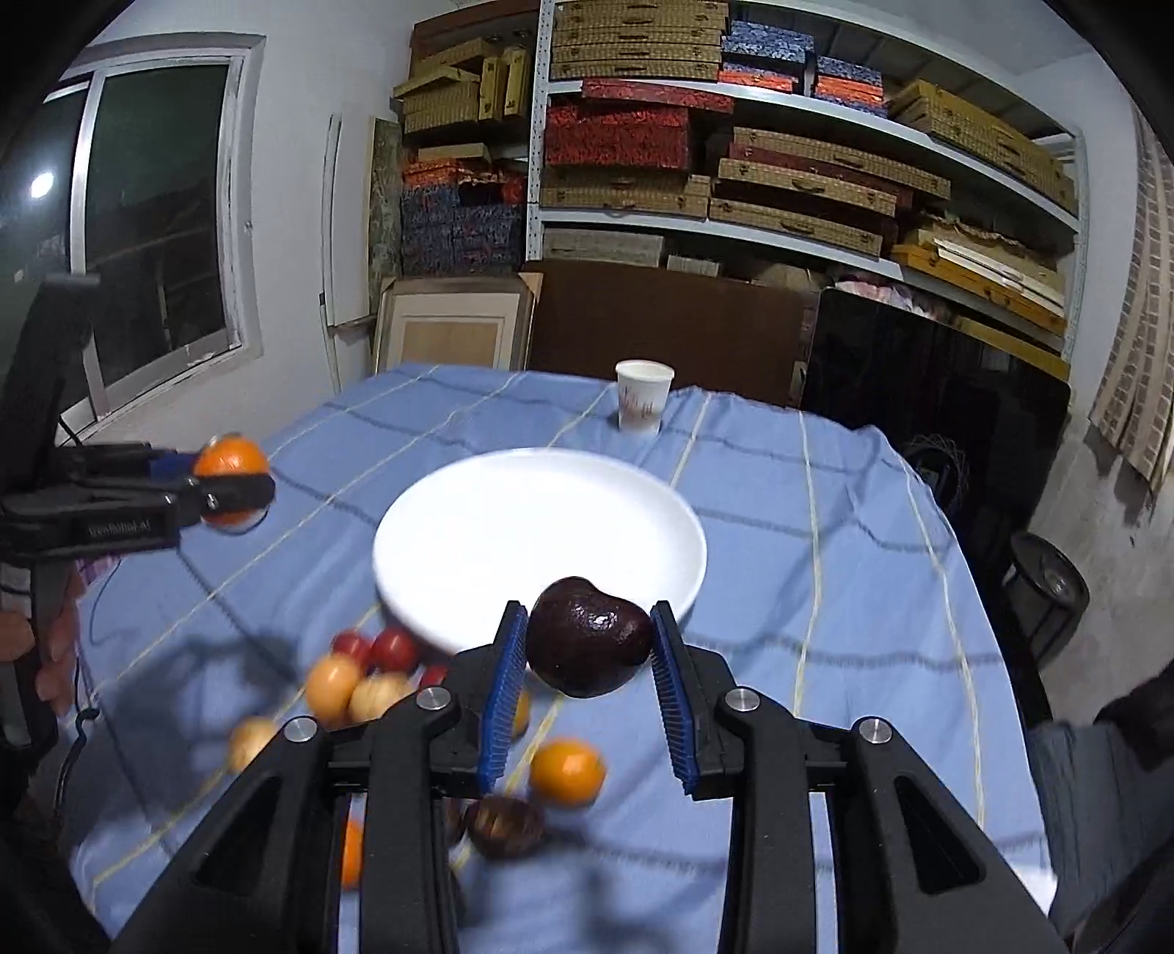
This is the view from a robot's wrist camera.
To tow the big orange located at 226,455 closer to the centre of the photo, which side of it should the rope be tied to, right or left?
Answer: right
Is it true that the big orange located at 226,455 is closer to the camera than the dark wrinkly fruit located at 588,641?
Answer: no
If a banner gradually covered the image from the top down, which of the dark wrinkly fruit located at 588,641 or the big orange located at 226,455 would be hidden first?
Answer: the big orange
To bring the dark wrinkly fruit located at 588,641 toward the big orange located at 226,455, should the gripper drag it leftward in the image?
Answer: yes
